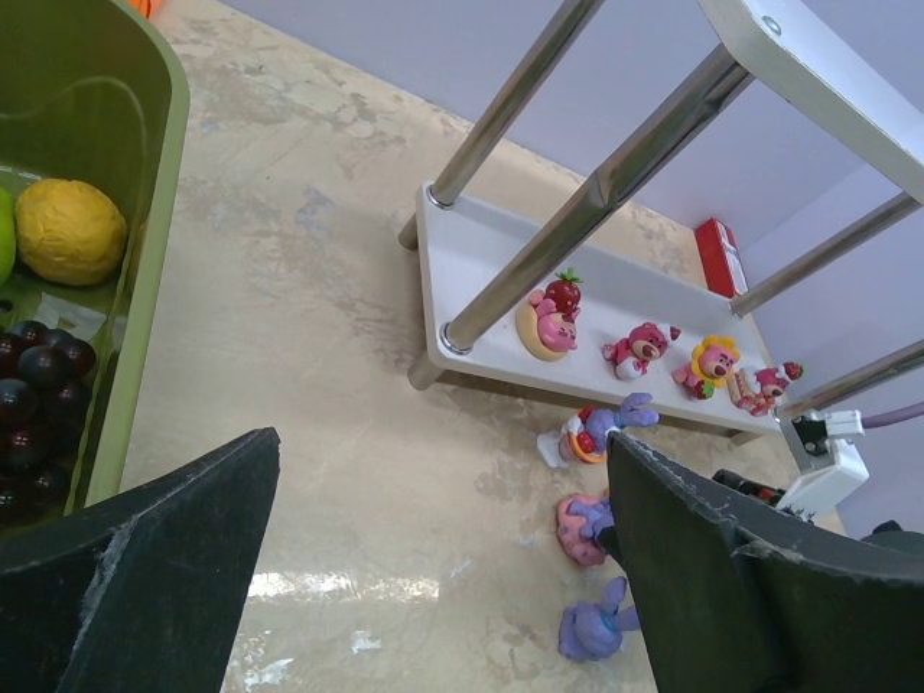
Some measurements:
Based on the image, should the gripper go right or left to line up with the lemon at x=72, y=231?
left
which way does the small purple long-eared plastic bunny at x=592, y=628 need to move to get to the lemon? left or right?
left
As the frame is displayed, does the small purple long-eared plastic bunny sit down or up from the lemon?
down
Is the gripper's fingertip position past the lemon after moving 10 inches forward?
yes
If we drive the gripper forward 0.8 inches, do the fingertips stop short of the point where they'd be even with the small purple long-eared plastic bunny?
yes
